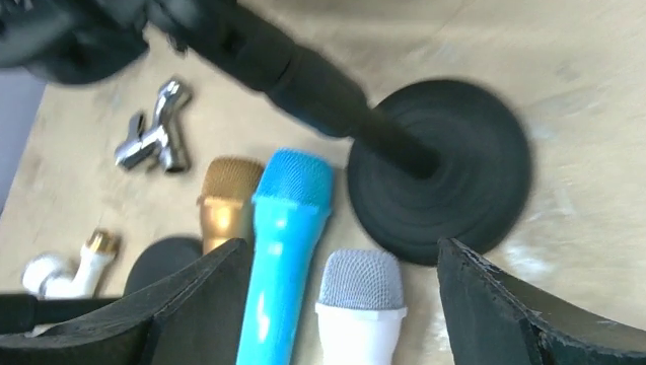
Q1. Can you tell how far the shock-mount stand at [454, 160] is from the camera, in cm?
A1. 23.5cm

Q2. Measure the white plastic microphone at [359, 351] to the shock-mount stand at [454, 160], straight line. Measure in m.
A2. 0.111m

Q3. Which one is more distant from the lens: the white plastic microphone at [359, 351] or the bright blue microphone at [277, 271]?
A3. the bright blue microphone

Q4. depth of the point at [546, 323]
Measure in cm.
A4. 7.3cm

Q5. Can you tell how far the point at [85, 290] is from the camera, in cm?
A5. 39.8cm

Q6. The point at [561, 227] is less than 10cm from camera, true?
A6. nope

